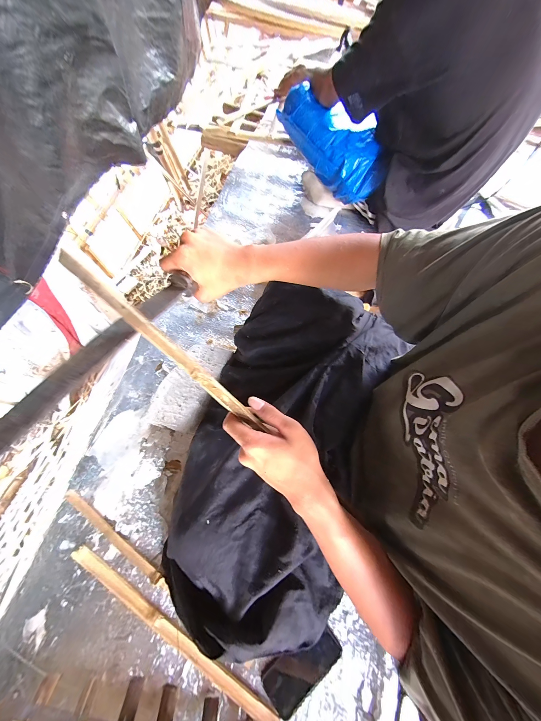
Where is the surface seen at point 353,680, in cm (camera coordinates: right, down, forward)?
(16.2, 62.7, 46.5)

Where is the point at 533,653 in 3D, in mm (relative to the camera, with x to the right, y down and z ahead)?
(169, 188, 152)

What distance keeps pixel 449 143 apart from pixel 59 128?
3.581 feet

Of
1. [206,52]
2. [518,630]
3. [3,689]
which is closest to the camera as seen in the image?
[518,630]

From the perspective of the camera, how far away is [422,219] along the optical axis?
0.714 metres

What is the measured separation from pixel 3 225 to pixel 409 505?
1.100 metres

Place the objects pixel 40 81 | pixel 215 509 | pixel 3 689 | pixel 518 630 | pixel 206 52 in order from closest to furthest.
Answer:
pixel 518 630
pixel 215 509
pixel 3 689
pixel 40 81
pixel 206 52

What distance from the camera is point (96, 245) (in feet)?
3.788

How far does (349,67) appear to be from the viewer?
0.545 metres

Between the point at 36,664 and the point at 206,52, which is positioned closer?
the point at 36,664

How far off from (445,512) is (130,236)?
66.16 inches

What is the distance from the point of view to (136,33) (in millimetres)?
797

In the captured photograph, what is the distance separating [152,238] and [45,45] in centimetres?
76.9

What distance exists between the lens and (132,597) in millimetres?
486

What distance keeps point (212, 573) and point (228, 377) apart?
35.3 centimetres

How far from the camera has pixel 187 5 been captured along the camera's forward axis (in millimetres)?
861

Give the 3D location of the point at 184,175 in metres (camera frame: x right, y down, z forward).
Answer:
(-0.509, -1.093, 1.400)

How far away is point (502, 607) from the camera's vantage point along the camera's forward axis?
0.562 feet

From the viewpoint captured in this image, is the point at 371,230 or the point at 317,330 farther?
the point at 371,230

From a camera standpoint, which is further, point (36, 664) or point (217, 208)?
point (217, 208)

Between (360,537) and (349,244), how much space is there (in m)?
0.383

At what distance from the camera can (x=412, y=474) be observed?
0.287 metres

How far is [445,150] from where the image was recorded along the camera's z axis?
0.535 metres
